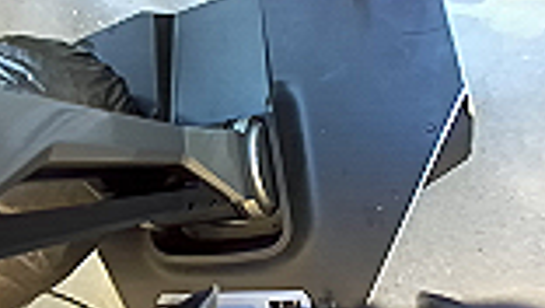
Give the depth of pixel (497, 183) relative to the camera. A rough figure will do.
The camera is 60 centimeters from pixel (497, 183).
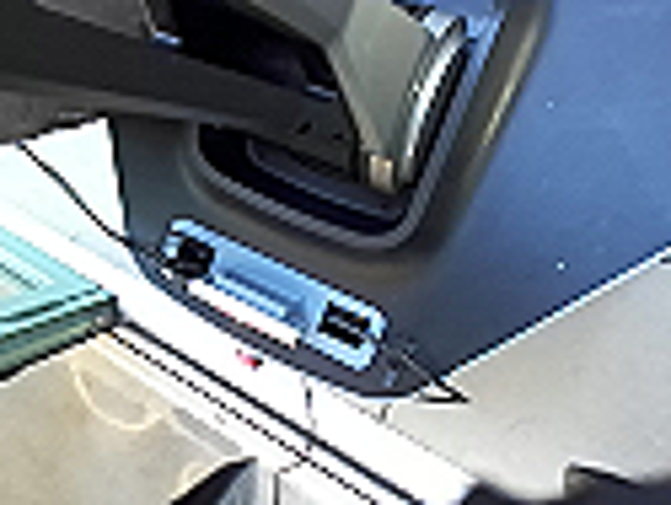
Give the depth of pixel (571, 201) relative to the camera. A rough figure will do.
The camera is 33 centimeters from pixel (571, 201).
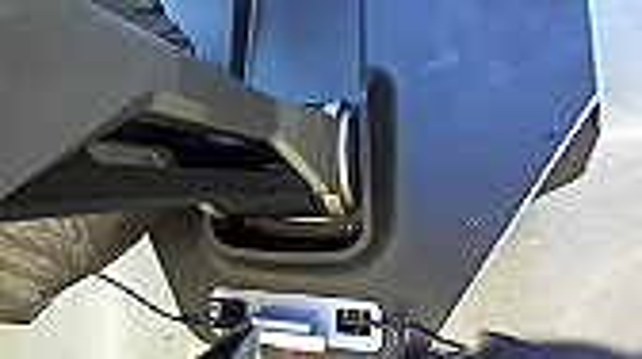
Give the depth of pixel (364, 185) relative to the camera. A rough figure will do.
The camera is 35 centimeters from pixel (364, 185).
